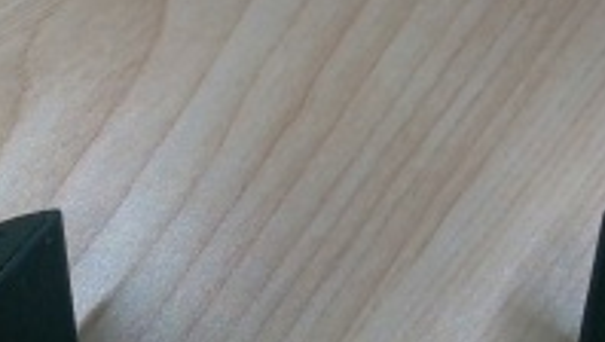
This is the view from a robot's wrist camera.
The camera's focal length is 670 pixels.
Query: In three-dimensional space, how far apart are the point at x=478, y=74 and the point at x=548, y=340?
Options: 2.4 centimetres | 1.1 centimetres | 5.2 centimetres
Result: 5.2 centimetres
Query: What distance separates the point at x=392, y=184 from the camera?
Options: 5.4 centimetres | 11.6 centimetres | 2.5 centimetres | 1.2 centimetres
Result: 11.6 centimetres
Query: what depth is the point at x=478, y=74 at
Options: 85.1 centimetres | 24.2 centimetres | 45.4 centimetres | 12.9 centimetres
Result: 12.9 centimetres
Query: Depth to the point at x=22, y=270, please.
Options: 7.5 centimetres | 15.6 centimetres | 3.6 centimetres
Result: 7.5 centimetres
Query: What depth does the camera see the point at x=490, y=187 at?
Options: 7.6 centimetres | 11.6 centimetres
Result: 11.6 centimetres
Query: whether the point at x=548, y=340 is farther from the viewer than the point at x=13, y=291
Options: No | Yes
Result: Yes
